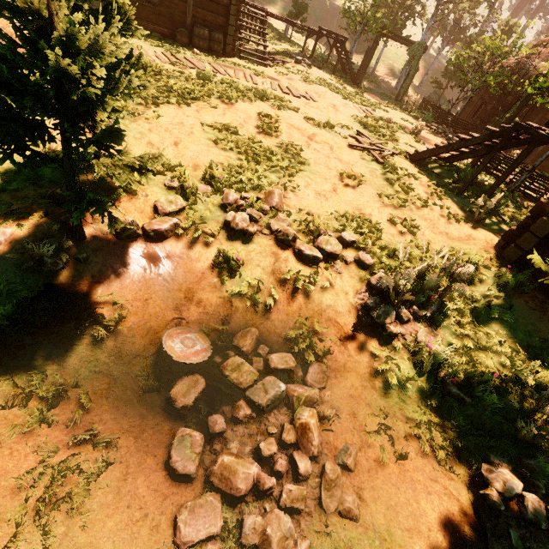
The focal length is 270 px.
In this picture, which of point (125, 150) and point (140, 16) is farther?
point (140, 16)

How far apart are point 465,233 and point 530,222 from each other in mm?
1237

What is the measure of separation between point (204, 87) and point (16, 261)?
803cm

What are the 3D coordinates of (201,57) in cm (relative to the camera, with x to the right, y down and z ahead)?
(-302, -891, 1129)

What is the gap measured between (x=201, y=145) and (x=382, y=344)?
6.33 m

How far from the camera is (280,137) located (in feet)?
28.0

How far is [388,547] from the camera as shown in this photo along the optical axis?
3193 millimetres

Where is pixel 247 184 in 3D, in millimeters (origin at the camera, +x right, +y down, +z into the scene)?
(-630, -2089, 6398)

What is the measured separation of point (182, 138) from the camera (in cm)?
702

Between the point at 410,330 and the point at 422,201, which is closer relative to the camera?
the point at 410,330

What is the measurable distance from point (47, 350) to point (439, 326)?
6353 millimetres

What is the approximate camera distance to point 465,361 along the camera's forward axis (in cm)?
485

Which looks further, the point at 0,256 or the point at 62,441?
the point at 0,256

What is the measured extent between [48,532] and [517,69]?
23367 millimetres

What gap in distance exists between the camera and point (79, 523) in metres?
2.72

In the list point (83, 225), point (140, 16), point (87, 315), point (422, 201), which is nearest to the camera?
point (87, 315)

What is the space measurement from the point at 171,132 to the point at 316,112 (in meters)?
6.93

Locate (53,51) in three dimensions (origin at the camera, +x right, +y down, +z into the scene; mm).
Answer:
(-1966, -1981, 2443)

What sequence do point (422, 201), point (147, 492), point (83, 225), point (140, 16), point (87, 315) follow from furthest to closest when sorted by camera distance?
point (140, 16), point (422, 201), point (83, 225), point (87, 315), point (147, 492)

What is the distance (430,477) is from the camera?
12.6 feet

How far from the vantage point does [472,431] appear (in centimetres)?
430

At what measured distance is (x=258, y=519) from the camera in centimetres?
312

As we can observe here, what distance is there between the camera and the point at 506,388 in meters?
4.33
